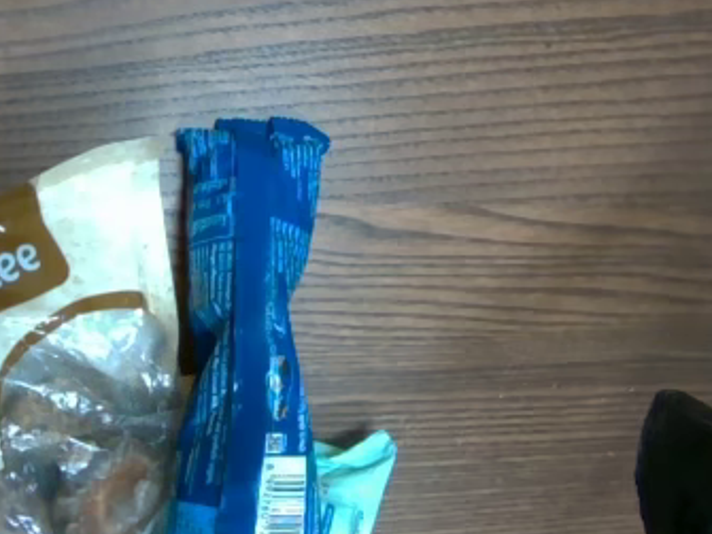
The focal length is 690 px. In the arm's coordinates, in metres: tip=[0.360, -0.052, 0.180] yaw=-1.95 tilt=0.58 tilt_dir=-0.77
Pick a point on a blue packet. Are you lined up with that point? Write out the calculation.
Blue packet: pixel (245, 509)
Spot straight below the gripper: (151, 311)
Error right in the picture ~ 0.026 m
Error up in the picture ~ -0.056 m
Picture right, in the arm's axes = (cos(yaw), sin(yaw)) = (cos(-1.95), sin(-1.95)) = (-0.370, -0.929)
Picture up, in the arm's axes = (-sin(yaw), cos(yaw)) = (0.929, -0.370)
Move = error right * picture right + error up * picture up = 0.026 * (-0.370, -0.929) + (-0.056) * (0.929, -0.370) = (-0.062, -0.003) m
Goal = tip + move = (0.360, -0.052) + (-0.062, -0.003) = (0.298, -0.055) m
Distance to move = sqrt((-0.062)**2 + (-0.003)**2) = 0.062 m
Lined up (within 0.02 m)? 0.062 >= 0.02, so no
